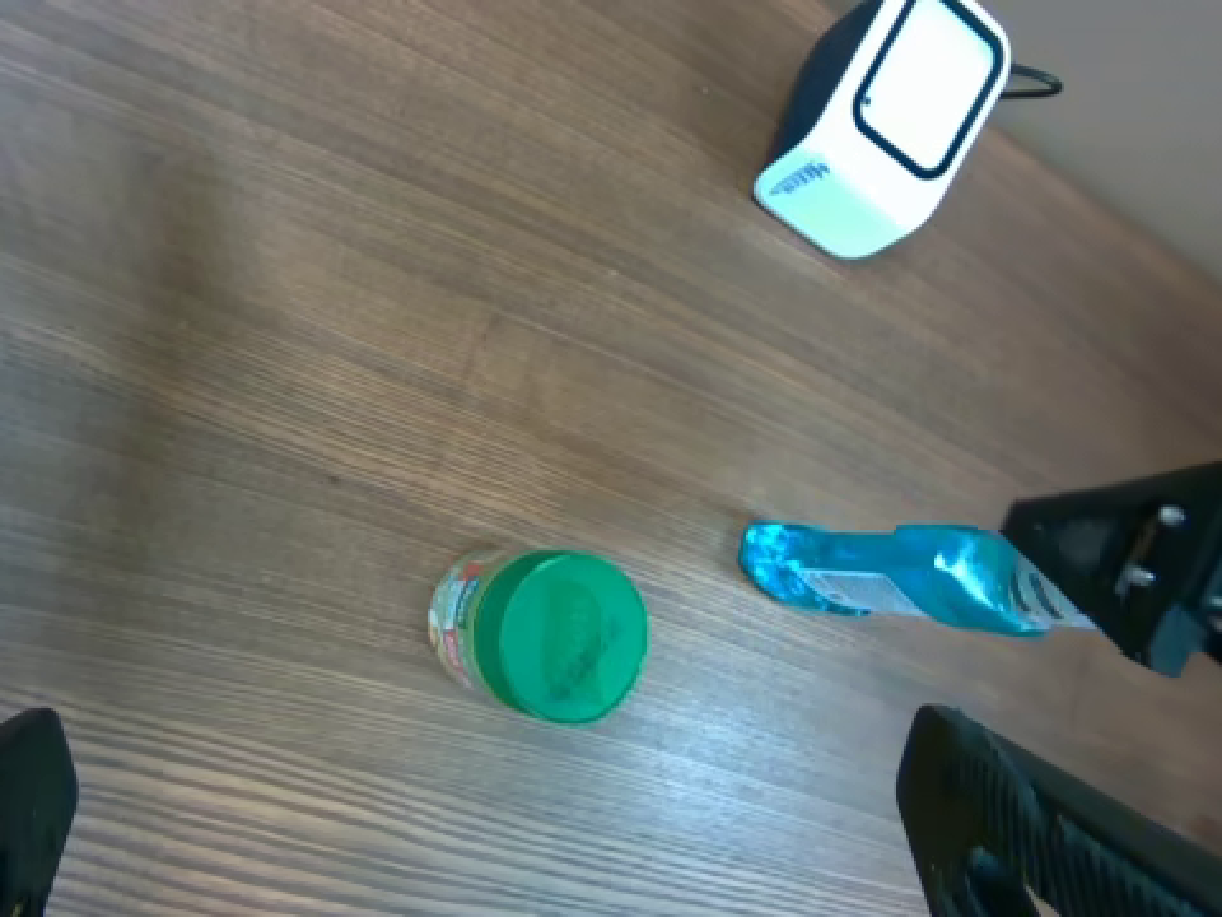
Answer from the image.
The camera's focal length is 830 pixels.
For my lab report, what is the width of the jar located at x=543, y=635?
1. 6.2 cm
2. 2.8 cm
1
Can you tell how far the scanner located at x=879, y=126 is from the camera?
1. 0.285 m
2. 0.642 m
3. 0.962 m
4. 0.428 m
4
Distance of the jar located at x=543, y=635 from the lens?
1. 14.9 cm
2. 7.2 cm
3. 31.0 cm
3
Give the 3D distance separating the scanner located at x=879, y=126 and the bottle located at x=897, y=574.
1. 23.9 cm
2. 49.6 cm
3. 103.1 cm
1
